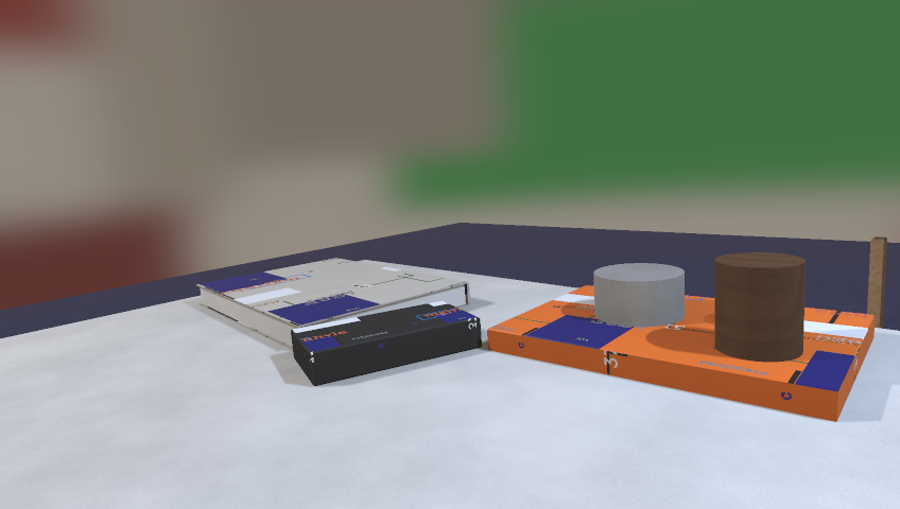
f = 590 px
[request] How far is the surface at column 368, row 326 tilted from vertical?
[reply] 90 degrees
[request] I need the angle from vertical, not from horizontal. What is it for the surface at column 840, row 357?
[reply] 90 degrees
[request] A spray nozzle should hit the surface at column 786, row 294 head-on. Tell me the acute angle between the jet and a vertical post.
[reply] 90 degrees
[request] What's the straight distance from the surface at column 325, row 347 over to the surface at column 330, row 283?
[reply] 6 inches
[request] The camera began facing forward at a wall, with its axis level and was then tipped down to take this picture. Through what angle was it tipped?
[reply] 10 degrees
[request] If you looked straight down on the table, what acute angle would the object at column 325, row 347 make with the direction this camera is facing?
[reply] 65 degrees
